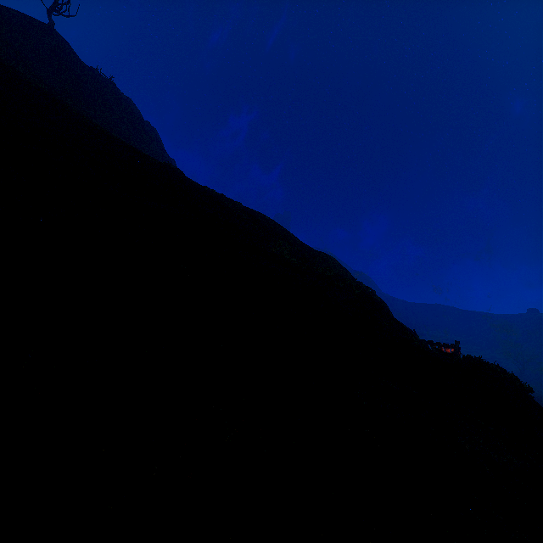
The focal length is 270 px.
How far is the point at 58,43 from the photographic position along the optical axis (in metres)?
21.6

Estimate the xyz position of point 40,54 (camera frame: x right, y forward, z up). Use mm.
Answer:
(-17071, 20047, 16006)

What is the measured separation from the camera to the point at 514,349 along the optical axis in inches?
3004

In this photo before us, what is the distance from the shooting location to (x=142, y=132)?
2783cm

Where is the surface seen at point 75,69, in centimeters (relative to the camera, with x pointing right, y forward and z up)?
(-1576, 2188, 1624)

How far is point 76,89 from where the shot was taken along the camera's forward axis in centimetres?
2077

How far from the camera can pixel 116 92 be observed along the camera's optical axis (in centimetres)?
2647

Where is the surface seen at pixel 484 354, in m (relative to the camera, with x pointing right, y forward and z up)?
(60.42, 76.88, -23.42)

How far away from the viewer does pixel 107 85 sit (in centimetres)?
2541

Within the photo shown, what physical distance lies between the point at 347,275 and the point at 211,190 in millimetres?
9203

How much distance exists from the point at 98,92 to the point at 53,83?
4457mm

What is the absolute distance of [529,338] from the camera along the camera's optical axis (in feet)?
252

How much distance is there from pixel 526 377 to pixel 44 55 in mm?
91775

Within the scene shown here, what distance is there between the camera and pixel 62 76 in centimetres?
2058

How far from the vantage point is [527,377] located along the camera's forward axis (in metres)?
59.6
